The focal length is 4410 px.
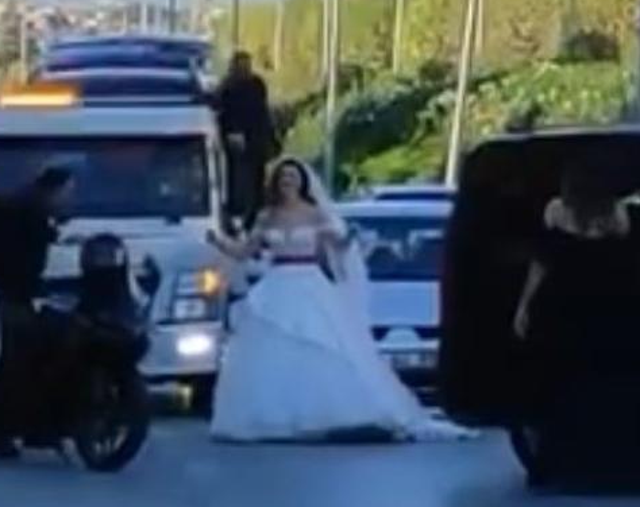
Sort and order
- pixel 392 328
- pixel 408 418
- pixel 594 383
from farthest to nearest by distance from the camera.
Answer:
pixel 392 328
pixel 408 418
pixel 594 383

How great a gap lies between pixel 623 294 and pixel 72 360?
3.77 meters

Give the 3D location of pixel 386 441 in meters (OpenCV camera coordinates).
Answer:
(0.42, 1.19, 27.82)

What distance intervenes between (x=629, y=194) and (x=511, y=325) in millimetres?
1039

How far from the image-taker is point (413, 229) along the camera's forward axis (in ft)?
115

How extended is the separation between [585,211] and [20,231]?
4467 mm

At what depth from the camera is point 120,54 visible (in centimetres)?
6107

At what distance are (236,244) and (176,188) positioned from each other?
2482 mm

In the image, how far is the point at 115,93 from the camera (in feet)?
154

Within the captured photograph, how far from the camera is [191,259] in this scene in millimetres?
32373

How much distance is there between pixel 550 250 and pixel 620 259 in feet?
1.32

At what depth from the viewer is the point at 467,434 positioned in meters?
28.6

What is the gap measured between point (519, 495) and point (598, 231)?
1487 millimetres

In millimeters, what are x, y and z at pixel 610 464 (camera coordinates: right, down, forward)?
(1495, 1086, 22635)

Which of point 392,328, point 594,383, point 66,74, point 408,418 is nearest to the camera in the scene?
point 594,383

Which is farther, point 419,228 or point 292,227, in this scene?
point 419,228

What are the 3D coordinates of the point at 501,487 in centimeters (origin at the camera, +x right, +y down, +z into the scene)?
(95, 123, 2316)

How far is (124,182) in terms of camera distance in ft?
110

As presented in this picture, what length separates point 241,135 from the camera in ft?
127

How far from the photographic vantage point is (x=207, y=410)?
107ft

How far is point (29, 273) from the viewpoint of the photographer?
85.4 feet

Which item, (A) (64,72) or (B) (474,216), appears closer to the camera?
(B) (474,216)

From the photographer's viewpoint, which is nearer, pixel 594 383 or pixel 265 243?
pixel 594 383
